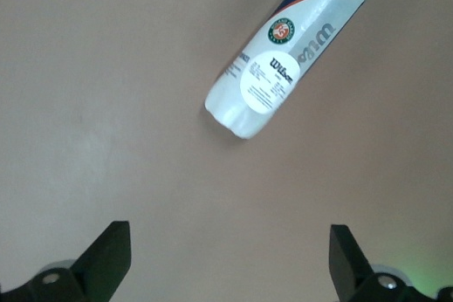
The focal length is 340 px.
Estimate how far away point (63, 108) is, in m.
0.399
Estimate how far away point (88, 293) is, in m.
0.114
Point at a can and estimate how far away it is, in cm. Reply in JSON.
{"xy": [257, 82], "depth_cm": 36.2}
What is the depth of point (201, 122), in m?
0.436
